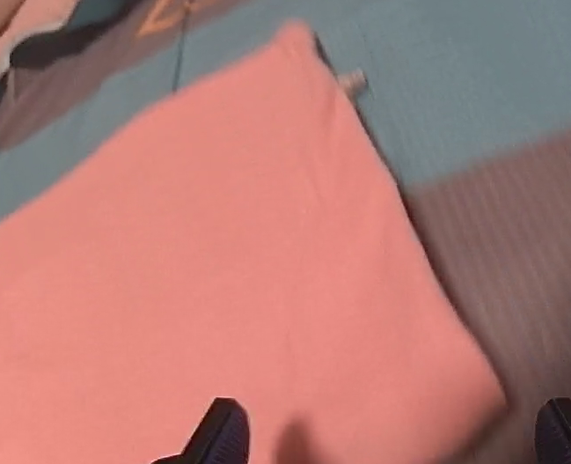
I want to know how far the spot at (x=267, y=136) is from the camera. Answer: Measured from the camera, the spot at (x=267, y=136) is 9.6 inches away.
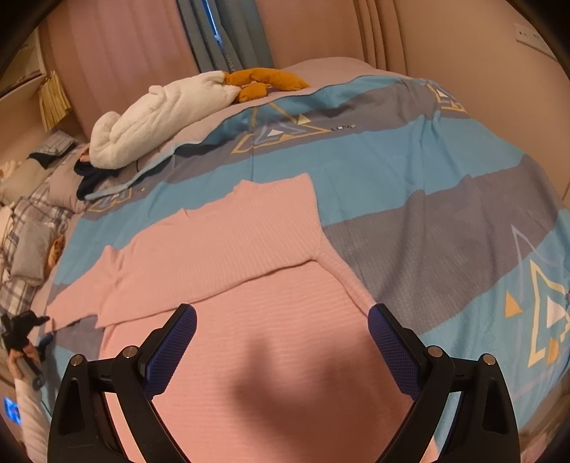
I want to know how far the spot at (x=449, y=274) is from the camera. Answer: Measured from the camera, the spot at (x=449, y=274) is 7.1 inches away.
